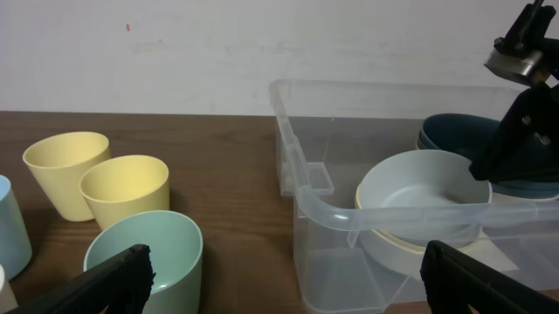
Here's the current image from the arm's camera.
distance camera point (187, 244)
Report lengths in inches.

The depth is 9.1 inches.

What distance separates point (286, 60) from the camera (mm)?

Maybe 554 millimetres.

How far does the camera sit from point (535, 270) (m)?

Close to 0.246 metres.

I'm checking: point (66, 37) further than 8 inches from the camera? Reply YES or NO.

YES

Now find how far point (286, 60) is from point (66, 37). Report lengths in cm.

40.3 centimetres

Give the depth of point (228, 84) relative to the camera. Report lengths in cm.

Depth: 57.0 centimetres.

